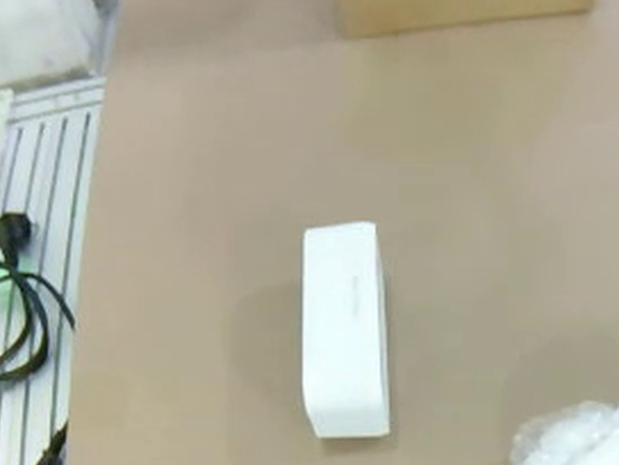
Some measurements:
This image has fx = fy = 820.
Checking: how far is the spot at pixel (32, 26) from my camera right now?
201.7 centimeters, roughly.
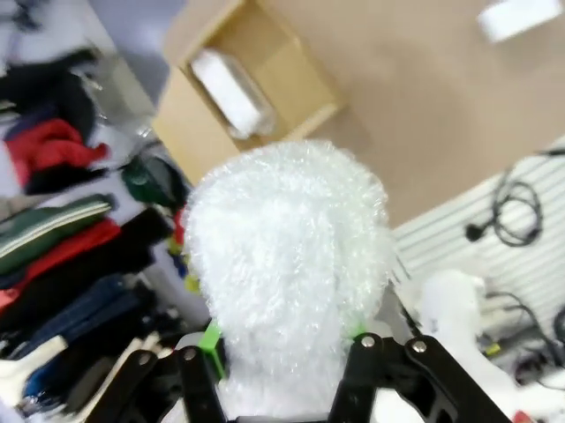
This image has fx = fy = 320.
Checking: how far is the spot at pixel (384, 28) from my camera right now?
44.1 centimeters, roughly.
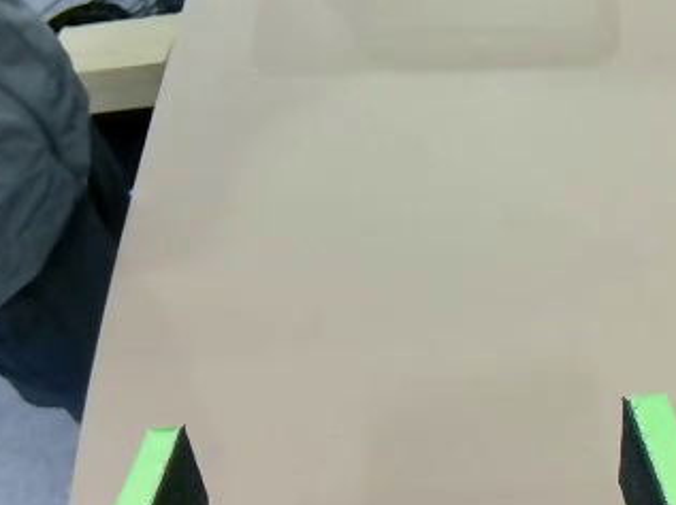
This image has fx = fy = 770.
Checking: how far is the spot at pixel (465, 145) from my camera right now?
61.0 centimeters, roughly.
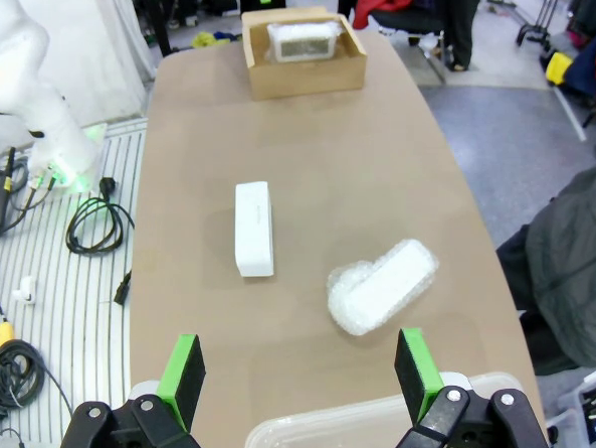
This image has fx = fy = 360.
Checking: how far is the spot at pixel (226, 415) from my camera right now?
43.9 centimeters, roughly.
